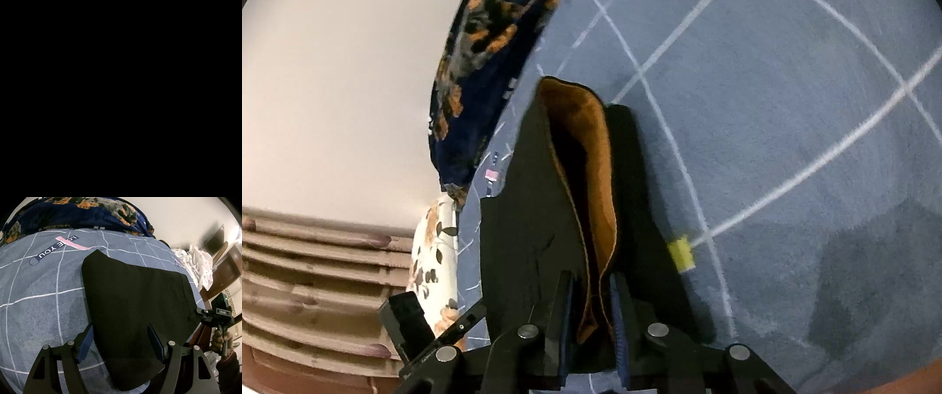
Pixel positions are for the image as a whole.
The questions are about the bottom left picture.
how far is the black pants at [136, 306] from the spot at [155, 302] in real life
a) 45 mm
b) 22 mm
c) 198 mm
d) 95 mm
a
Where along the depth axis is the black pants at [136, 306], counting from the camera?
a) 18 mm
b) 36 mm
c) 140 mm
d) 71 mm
c
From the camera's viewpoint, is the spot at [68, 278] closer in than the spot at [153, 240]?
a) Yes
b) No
a
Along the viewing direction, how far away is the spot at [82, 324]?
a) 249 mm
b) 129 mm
b
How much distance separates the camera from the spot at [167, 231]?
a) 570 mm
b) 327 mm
a
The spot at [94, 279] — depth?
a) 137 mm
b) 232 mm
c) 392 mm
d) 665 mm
a
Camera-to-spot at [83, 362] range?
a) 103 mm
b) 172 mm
a
